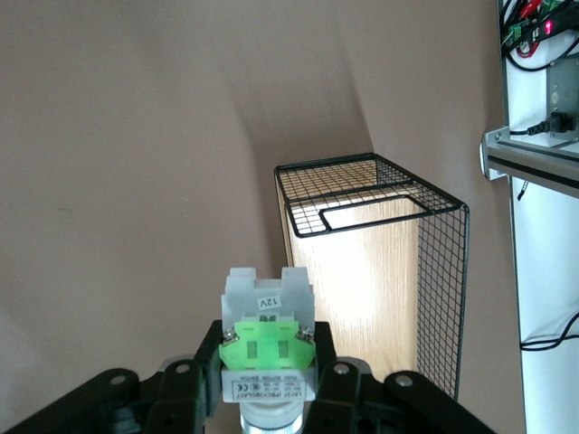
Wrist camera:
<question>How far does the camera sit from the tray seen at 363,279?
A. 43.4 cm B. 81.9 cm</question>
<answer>A</answer>
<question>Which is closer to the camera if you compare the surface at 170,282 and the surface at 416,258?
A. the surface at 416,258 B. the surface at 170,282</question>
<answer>A</answer>
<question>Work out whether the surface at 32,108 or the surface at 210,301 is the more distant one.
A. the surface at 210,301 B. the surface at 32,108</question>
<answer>A</answer>
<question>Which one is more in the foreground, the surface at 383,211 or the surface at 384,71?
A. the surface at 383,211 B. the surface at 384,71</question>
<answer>A</answer>
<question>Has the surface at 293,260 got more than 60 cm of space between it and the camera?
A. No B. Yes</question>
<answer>A</answer>
